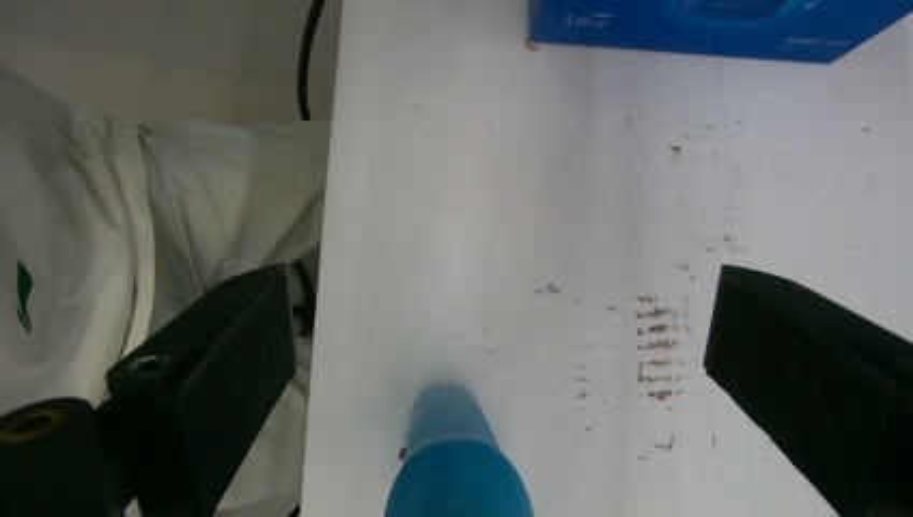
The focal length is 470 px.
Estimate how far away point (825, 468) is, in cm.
7.0
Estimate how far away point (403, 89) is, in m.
0.35
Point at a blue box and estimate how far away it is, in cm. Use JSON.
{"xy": [715, 22], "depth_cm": 32.6}
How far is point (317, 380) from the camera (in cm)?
31.5
